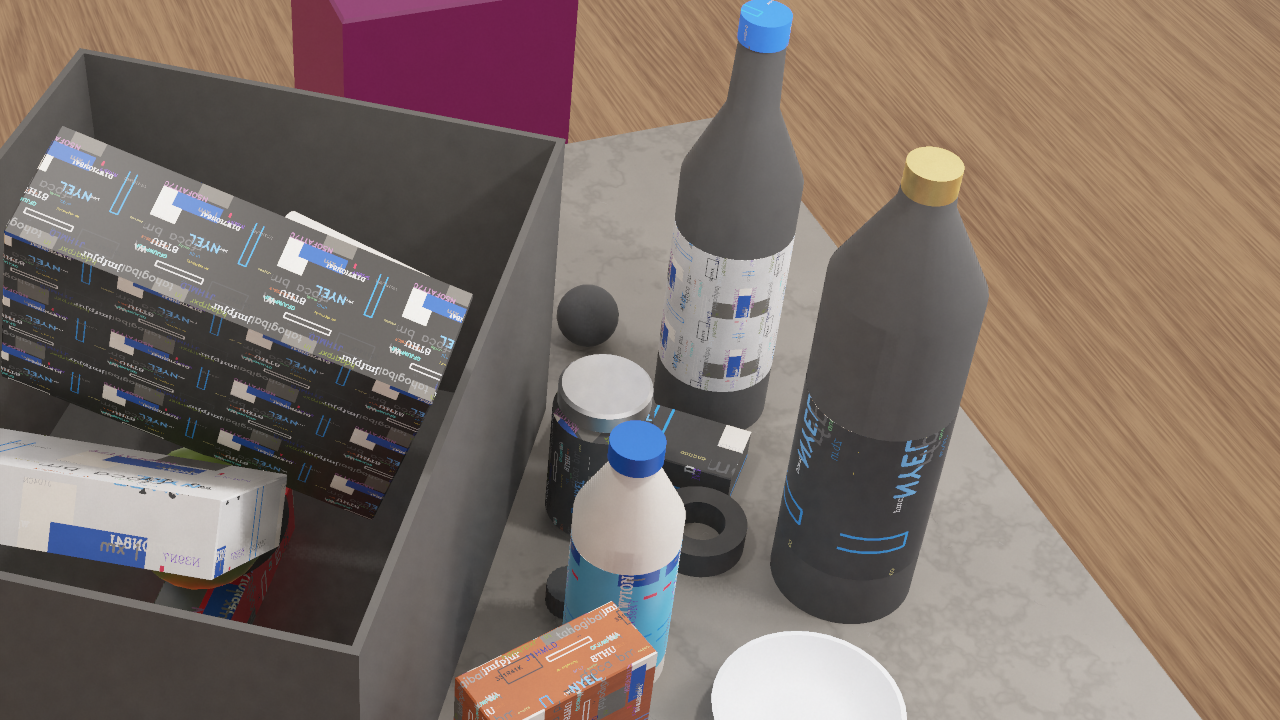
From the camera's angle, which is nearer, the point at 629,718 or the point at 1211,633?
the point at 629,718

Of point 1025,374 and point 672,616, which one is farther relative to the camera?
point 1025,374

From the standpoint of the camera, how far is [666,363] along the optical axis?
1.240m

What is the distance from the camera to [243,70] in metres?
3.033

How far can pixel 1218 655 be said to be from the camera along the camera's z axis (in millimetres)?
2294

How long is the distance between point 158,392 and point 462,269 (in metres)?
0.278

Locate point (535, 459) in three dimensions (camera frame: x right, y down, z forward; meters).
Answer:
(-0.068, 0.064, 1.226)

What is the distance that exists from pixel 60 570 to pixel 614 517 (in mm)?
351

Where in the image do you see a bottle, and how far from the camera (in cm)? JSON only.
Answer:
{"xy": [733, 238], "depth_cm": 114.6}

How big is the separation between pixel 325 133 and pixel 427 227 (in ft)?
0.281

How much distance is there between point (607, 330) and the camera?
4.235 feet

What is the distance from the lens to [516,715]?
0.866 meters

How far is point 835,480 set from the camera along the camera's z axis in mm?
1072

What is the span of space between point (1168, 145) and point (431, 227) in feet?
7.170

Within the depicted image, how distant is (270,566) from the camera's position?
44.02 inches

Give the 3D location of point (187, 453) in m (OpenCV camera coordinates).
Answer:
(-0.240, 0.050, 1.008)

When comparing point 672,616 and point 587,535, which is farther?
point 672,616

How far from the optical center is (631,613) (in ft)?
3.411
